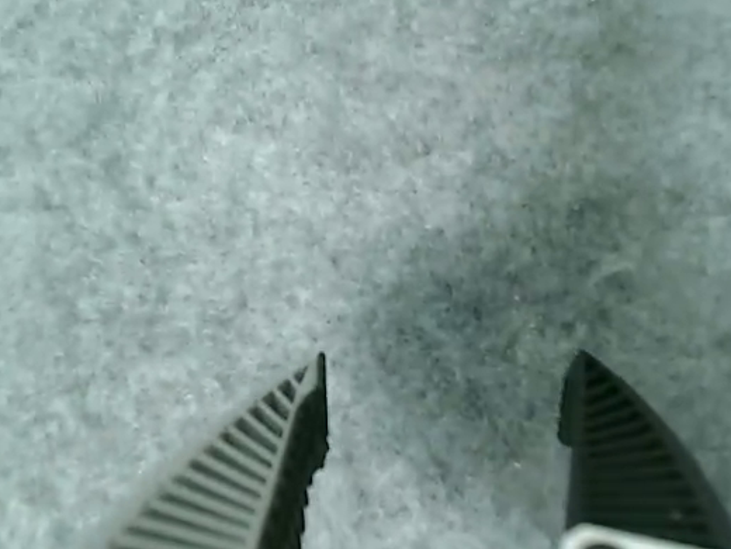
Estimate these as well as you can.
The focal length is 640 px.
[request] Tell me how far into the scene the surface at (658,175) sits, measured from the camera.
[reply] Close to 13.1 centimetres.
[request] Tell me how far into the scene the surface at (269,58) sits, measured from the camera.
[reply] Close to 13.9 centimetres.
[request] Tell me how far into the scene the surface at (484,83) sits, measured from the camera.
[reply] Close to 13.4 centimetres.
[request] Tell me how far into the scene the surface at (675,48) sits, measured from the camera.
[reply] Close to 12.9 centimetres.
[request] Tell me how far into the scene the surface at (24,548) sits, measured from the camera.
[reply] Close to 15.5 centimetres.
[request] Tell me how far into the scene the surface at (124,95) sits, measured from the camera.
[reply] Close to 14.4 centimetres.
